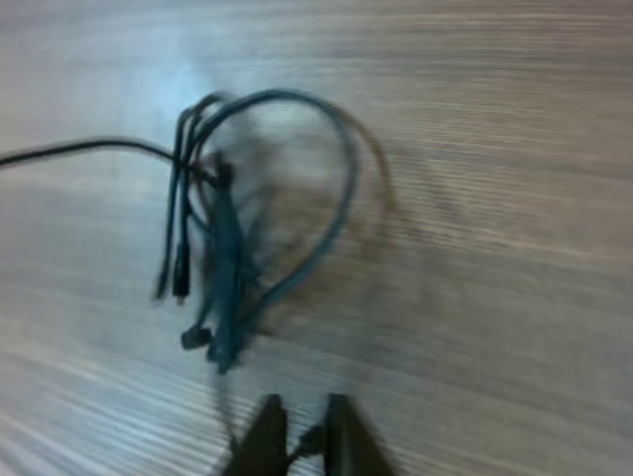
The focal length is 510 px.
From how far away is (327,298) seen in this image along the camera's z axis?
13.33 inches

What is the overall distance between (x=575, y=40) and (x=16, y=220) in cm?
45.1

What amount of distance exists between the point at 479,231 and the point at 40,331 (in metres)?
0.37

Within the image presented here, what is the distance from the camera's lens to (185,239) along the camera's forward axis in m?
0.38

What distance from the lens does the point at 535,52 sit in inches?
11.48

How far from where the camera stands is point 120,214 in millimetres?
403

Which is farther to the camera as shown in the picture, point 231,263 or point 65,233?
point 65,233

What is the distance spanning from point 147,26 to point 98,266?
19.4 cm

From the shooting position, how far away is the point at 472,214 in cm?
30.5

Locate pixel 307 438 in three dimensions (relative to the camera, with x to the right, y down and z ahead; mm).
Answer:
(-6, 134, 344)

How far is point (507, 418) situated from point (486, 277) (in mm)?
82

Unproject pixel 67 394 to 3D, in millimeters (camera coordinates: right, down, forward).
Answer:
(-208, 131, 425)

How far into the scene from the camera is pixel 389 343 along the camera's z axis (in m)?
0.32

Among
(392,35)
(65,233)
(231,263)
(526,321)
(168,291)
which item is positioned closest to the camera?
(526,321)

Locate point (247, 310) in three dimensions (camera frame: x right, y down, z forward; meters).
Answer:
(-0.049, 0.051, 0.361)

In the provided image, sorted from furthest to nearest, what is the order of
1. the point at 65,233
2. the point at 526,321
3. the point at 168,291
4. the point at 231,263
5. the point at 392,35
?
the point at 65,233, the point at 168,291, the point at 231,263, the point at 392,35, the point at 526,321

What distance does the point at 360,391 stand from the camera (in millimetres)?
330

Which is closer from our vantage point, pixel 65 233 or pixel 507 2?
pixel 507 2

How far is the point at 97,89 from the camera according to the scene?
1.357 ft

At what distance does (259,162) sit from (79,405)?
25.4cm

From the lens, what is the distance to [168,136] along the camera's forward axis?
1.267ft

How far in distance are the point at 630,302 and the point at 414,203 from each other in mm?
129
